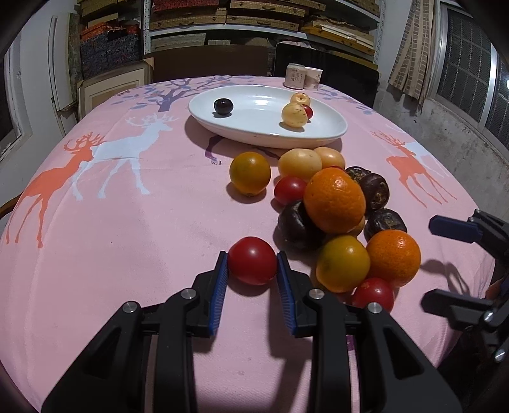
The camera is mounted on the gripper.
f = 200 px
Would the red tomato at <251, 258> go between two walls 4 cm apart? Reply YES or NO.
YES

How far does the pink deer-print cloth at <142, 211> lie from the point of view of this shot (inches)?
It's roughly 6.0 in from the lens.

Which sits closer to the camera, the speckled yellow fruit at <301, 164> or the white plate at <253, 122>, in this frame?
The speckled yellow fruit, I think.

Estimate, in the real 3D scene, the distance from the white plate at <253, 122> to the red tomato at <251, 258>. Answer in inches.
About 9.5 in apart.

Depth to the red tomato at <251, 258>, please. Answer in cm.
Roughly 10.7 cm.

